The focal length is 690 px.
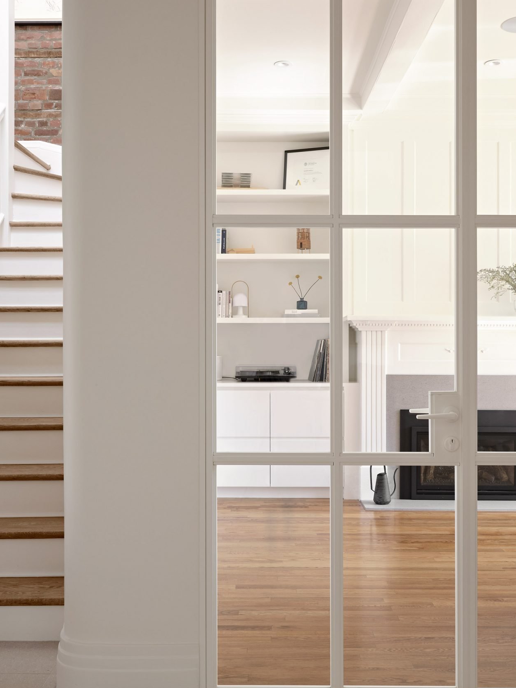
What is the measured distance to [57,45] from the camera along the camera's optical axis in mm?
6395

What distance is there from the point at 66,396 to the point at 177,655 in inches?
34.9

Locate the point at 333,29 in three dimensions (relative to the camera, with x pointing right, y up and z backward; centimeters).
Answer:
(24, 100, -219)

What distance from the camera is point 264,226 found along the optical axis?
2.19 metres

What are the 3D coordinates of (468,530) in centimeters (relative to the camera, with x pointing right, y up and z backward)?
(67, -59, -219)

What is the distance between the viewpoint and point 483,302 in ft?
7.21

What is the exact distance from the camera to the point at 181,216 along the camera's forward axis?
217 centimetres

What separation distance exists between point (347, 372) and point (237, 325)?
1.26ft

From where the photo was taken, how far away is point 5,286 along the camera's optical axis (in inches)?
171

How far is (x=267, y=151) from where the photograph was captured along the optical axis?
2.19 meters

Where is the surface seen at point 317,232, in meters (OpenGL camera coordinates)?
(0.19, 0.35, -2.20)

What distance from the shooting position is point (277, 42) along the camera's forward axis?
216cm

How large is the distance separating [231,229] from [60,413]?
5.91 ft

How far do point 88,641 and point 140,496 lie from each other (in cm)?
49

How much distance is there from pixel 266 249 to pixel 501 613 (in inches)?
54.4

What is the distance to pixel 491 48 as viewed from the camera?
2.19 metres

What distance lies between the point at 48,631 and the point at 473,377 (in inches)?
71.2

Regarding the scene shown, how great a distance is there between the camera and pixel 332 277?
7.20ft
